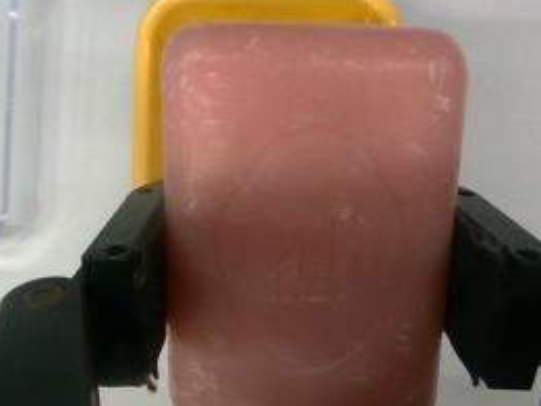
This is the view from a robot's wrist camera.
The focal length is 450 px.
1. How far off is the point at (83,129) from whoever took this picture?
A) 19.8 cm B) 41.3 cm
A)
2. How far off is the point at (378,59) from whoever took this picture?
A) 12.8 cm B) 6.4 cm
B)
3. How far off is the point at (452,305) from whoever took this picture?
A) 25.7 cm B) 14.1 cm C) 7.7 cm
C)
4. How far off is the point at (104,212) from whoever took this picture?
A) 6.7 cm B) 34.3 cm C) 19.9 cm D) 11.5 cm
C)
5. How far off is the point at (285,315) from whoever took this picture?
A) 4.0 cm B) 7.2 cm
B)
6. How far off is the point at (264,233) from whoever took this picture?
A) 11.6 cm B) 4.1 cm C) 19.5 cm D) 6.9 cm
D)
